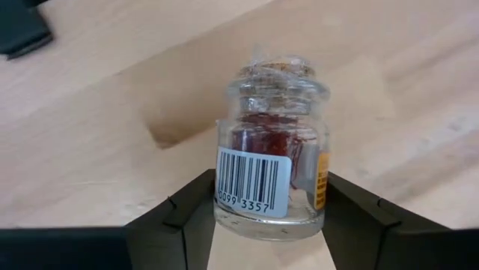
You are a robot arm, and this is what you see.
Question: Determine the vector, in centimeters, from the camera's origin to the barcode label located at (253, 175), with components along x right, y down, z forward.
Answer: (0.4, 1.2, 7.6)

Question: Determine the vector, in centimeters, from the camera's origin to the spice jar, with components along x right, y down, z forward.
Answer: (1.0, 0.3, 7.5)

